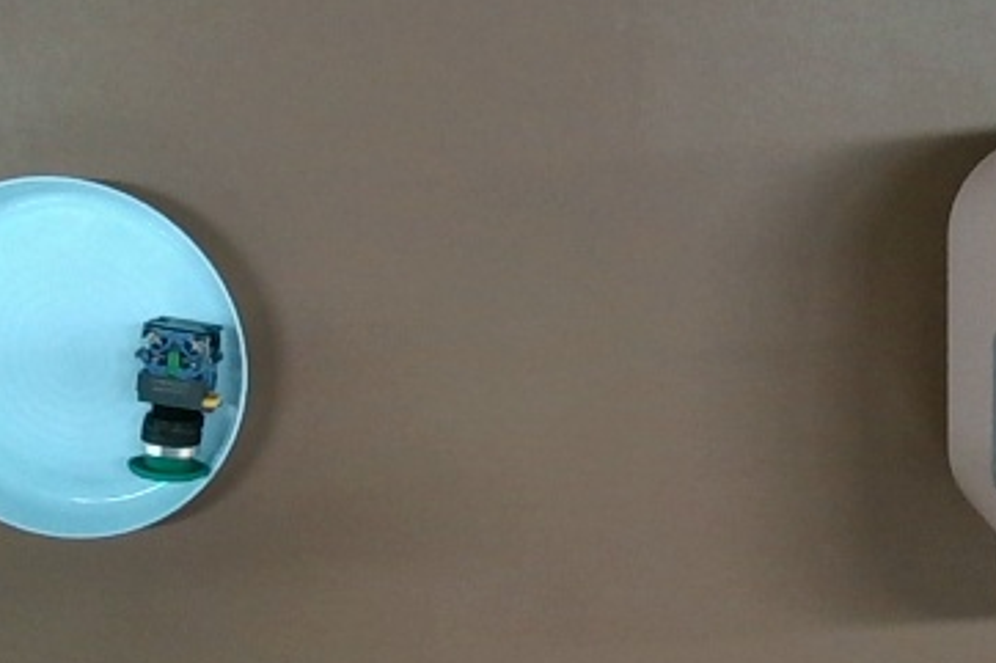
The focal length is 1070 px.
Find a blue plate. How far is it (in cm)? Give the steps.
Location: (20, 298)
Edge pixels: (63, 180), (63, 535)
Span in the image = 535 − 180 = 355 px
Real span ≈ 18.2 cm
Depth = focal length × real span ÷ span in the image = 1070 × 18.2 ÷ 355 = 54.9 cm
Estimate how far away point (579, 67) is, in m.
0.511
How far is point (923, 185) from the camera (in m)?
0.521
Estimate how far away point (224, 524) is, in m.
0.566
